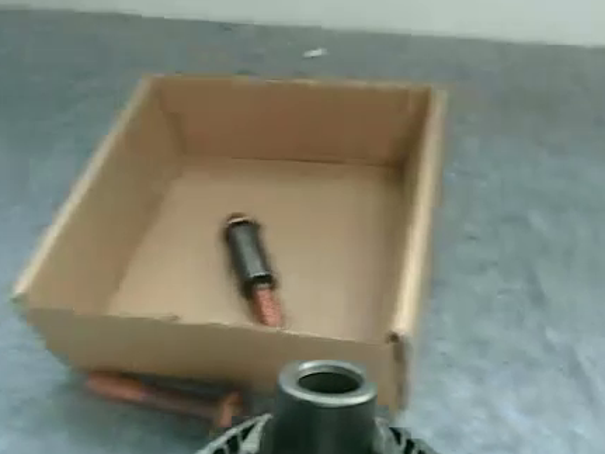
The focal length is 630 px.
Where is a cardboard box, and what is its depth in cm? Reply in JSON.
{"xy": [127, 287], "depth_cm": 30.7}
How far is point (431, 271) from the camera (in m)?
0.302
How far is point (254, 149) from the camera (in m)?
0.353
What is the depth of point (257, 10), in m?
0.446
